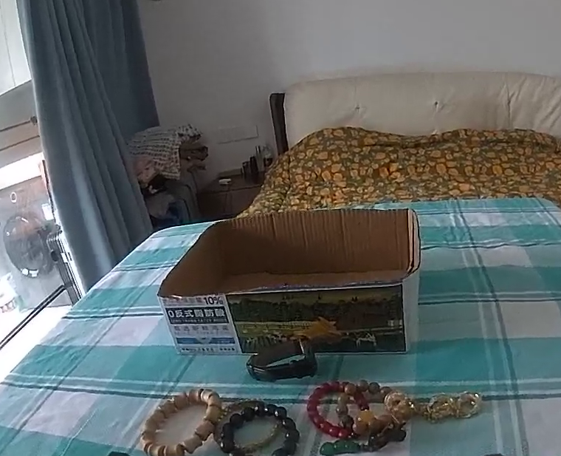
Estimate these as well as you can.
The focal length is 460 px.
1. i need the depth for the surface at <410, 31>
I need it in millimetres.
2431 millimetres
2. Order the surface at <491, 355> and the teal checked tablecloth seen at <534, 409> by distance to the camera: which is closest?
The teal checked tablecloth seen at <534, 409>
3. Does the dark watch seen at <283, 366> lie farther from the camera than the orange-patterned cover seen at <534, 172>? (yes/no)
No
4. Nearer to camera: the open cardboard box seen at <305, 290>, or the surface at <159, 222>?
The open cardboard box seen at <305, 290>
5. Distance to the surface at <511, 117> exceeds distance to the surface at <357, 223> by how much in millimetres?
1665 millimetres
